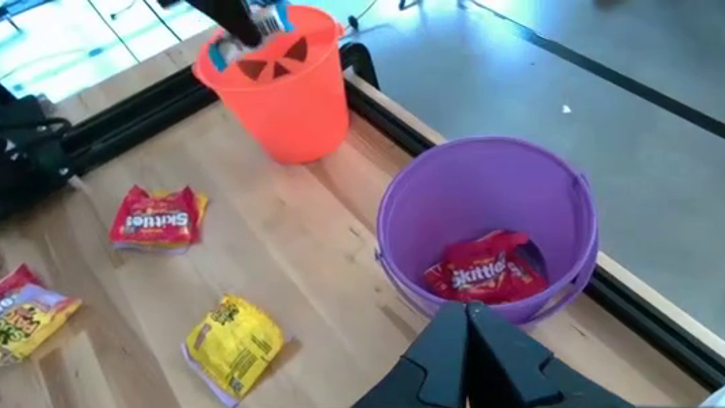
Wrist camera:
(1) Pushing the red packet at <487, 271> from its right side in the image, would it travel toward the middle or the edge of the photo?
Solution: the middle
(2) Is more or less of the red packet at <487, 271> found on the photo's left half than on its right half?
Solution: less
